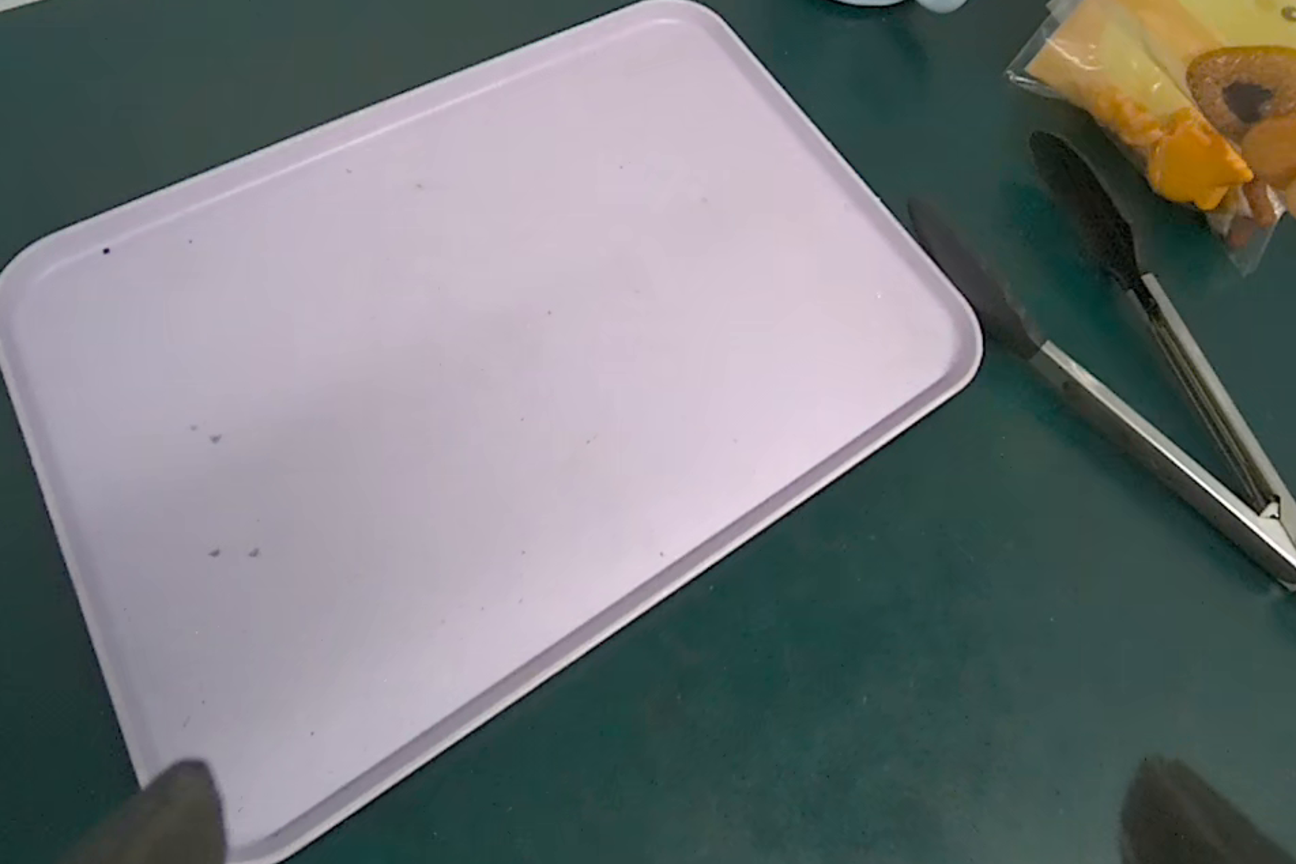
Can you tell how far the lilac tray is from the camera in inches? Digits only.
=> 15.8
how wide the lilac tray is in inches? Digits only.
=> 10.7
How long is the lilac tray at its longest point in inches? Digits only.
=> 15.2
